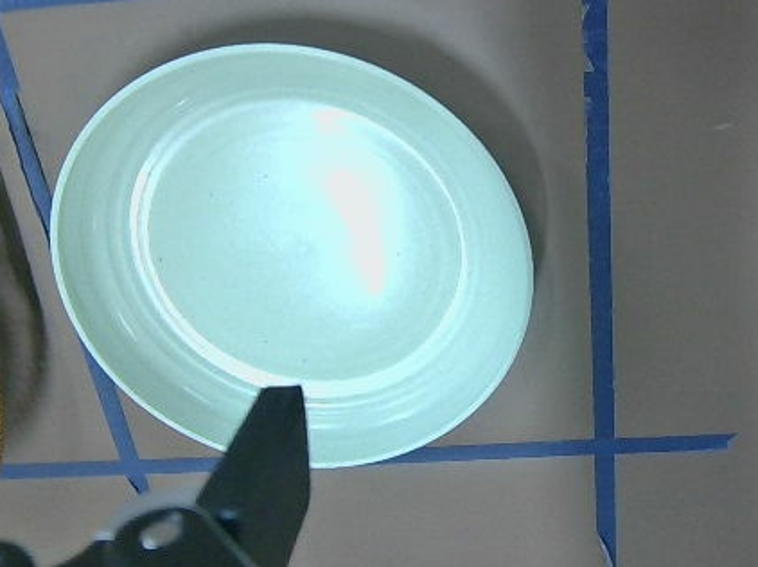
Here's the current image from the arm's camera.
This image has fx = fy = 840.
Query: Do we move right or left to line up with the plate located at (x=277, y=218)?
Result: Left.
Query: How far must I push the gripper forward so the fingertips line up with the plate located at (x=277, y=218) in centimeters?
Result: Around 19.4cm.
